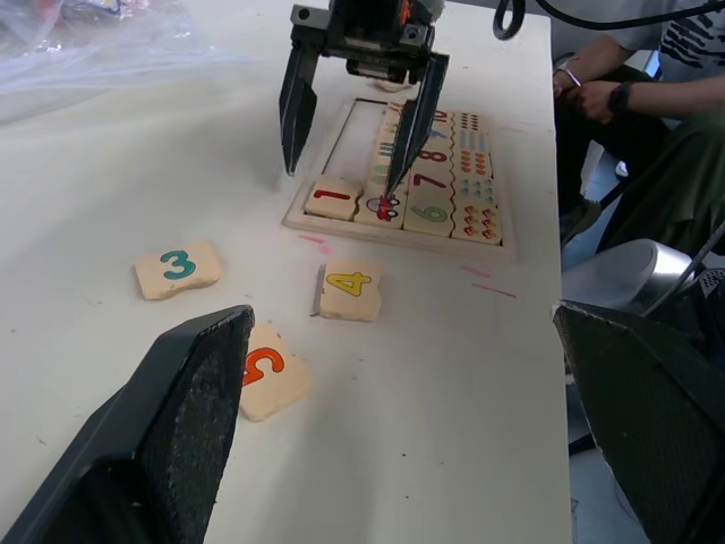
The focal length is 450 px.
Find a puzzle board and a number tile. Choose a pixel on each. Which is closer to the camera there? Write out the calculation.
Puzzle board: at (449, 203), depth ~ 27.3 cm
Number tile: at (193, 266), depth ~ 21.4 cm
Comparison: 21.4 < 27.3
Answer: number tile
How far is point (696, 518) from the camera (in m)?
0.061
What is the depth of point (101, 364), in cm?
17.3
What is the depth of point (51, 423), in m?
0.153
